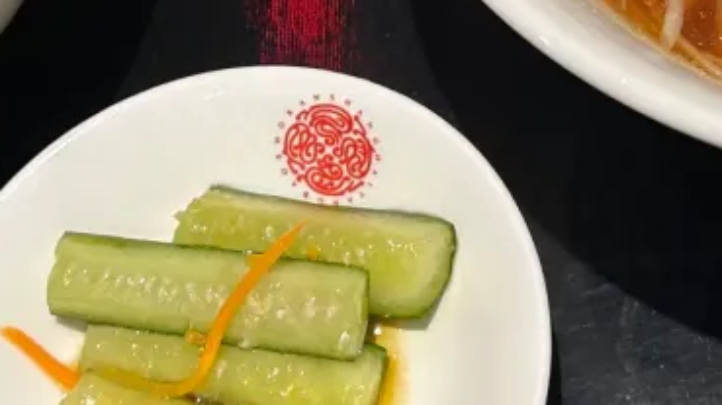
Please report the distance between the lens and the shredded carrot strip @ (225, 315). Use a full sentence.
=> The range from the camera to the shredded carrot strip @ (225, 315) is 11.1 inches.
